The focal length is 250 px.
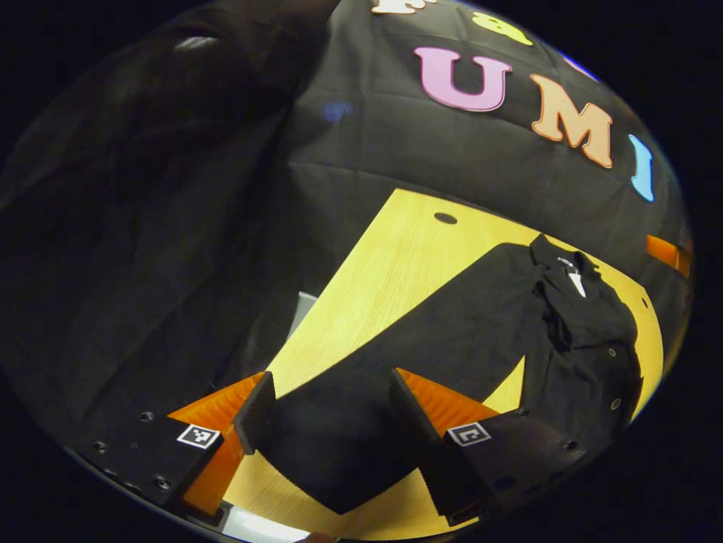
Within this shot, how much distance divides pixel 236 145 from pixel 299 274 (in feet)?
2.549

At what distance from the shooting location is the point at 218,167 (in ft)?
1.287

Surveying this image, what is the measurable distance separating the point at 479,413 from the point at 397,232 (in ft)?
1.159

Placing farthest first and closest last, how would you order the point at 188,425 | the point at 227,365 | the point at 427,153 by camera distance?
the point at 427,153 → the point at 227,365 → the point at 188,425

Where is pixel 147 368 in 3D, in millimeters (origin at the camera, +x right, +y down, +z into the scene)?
(-387, 207, 271)

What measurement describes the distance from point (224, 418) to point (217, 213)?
0.485m

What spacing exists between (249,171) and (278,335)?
0.721 m

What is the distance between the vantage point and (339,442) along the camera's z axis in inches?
5.08

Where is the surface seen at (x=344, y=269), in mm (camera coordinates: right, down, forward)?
(-21, -3, 301)

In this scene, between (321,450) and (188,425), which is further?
(321,450)

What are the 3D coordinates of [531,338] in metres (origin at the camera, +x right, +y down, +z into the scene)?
(0.213, 0.090, 0.229)

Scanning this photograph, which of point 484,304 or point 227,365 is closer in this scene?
point 484,304

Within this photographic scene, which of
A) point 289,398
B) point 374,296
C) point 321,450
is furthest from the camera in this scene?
point 374,296

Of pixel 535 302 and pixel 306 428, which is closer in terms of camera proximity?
pixel 306 428

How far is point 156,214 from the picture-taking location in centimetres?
27.6

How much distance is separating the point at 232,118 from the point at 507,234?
690 millimetres

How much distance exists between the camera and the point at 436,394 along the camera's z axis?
106 mm

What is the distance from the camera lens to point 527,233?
522 mm

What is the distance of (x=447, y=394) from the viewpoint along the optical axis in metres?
0.106

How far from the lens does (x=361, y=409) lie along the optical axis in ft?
0.510

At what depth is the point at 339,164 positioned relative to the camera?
0.751 m

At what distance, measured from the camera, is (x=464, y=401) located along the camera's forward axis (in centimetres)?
9.5

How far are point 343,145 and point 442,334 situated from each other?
738 millimetres
